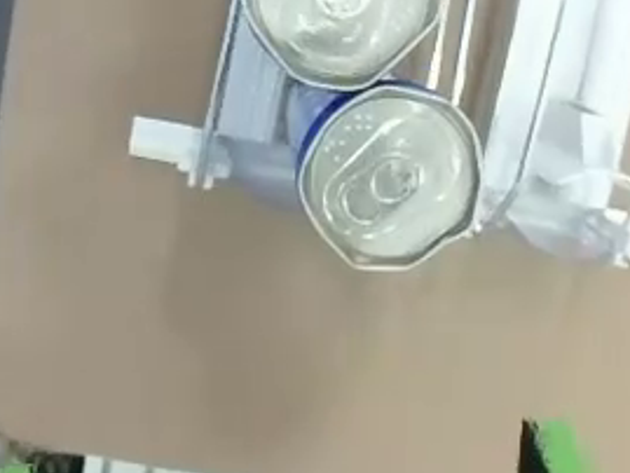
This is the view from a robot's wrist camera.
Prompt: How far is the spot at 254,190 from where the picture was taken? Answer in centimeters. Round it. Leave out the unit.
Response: 36

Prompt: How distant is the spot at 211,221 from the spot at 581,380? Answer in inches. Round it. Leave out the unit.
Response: 8

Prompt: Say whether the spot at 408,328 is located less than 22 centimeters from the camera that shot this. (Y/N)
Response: N

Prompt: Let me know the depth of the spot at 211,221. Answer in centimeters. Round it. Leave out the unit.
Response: 38

